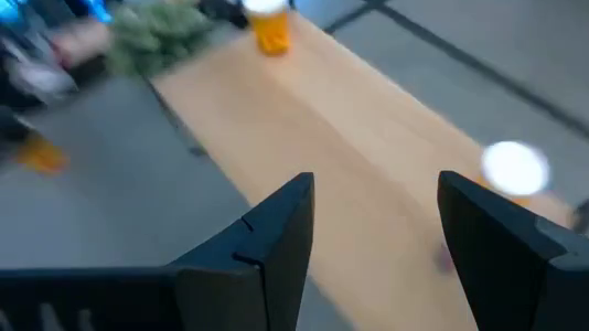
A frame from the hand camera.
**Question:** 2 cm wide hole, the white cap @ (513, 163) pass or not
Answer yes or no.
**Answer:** no

